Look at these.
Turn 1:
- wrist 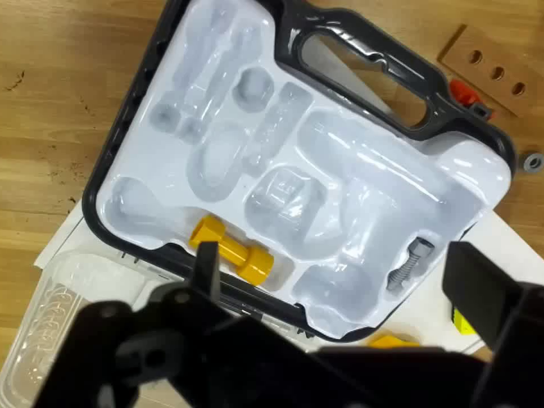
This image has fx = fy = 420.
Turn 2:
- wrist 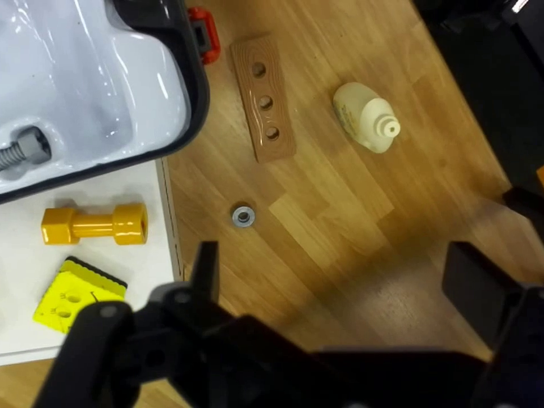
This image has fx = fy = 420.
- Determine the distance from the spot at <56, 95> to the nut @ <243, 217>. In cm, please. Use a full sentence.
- The estimated distance from the nut @ <243, 217> to the spot at <56, 95> is 24.4 cm.
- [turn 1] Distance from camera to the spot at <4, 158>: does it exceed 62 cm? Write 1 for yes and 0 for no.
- 0
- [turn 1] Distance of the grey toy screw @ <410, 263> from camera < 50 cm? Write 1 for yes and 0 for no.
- 1
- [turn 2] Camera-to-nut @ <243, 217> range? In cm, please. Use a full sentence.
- The z-distance from the camera to the nut @ <243, 217> is 45.4 cm.
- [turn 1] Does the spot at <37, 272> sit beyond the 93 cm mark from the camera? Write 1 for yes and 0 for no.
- 0
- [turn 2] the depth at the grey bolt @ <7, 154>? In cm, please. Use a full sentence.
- Along the camera's viewing axis, the grey bolt @ <7, 154> is 23.2 cm out.
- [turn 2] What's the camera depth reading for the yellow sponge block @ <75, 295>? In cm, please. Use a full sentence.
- The range from the camera to the yellow sponge block @ <75, 295> is 30.8 cm.
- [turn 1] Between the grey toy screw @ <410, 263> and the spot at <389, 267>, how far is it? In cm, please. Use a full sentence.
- The spot at <389, 267> and the grey toy screw @ <410, 263> sit about 1.7 cm from each other.
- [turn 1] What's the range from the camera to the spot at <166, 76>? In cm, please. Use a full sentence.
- The spot at <166, 76> lies at roughly 27.8 cm from the camera.
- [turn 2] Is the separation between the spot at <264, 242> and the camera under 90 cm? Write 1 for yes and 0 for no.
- 1
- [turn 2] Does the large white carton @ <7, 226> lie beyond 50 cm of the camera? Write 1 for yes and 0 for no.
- 0
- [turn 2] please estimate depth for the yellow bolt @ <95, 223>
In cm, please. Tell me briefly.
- The scene depth at the yellow bolt @ <95, 223> is 28.5 cm.
